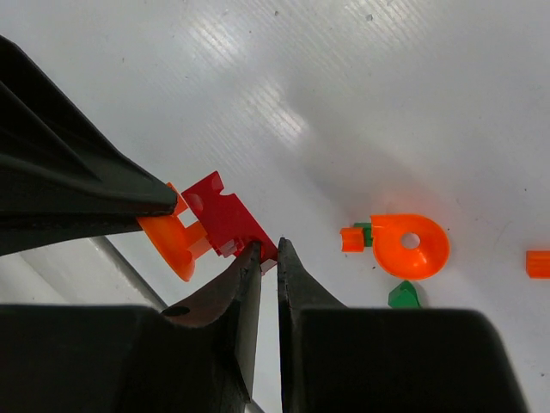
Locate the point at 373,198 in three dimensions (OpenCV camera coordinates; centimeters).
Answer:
(6.7, -0.5, 24.7)

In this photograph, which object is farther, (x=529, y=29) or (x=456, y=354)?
(x=529, y=29)

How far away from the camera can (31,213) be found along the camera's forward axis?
8.9 centimetres

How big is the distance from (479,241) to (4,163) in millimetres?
254

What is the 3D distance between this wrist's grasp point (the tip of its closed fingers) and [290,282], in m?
0.057

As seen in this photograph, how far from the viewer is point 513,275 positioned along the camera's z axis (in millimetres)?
230

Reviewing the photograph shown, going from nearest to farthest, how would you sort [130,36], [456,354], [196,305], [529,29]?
[456,354]
[196,305]
[529,29]
[130,36]

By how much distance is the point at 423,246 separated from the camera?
0.734ft

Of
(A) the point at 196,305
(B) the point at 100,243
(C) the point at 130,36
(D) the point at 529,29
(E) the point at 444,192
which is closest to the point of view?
(A) the point at 196,305

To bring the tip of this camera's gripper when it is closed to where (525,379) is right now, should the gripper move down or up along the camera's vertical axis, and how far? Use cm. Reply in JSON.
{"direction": "down", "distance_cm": 11.1}

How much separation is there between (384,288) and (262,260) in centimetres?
16.8

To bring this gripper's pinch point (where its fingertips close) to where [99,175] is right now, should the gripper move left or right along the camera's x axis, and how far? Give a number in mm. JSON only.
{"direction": "left", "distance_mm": 57}

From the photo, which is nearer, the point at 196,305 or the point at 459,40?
the point at 196,305

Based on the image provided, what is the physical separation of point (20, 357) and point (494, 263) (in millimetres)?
265

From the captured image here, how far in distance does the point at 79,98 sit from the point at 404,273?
1.057 feet

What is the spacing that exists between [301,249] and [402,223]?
0.296ft

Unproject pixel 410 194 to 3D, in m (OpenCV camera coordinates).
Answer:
(0.090, -0.008, 0.237)

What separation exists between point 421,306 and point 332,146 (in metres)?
0.140

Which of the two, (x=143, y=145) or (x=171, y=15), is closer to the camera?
(x=171, y=15)

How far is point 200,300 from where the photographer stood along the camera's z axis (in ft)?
0.266

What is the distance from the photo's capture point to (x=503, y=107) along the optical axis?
0.665 ft

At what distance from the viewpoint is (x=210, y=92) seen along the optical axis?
0.873ft

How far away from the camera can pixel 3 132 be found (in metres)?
0.097

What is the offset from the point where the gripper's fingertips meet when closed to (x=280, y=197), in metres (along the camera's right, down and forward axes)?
(0.004, -0.024, 0.124)

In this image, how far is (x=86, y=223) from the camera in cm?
10.8

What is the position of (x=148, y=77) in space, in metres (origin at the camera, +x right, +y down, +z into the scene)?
(-0.112, -0.107, 0.282)

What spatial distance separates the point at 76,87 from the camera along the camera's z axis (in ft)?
1.022
